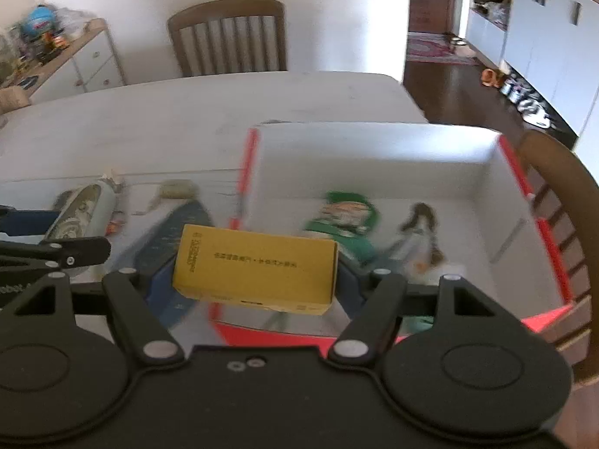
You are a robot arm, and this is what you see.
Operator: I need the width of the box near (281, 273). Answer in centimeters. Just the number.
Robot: 2.9
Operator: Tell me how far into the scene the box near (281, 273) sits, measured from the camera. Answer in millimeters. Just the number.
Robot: 121
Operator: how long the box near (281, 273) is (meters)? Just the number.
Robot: 0.063
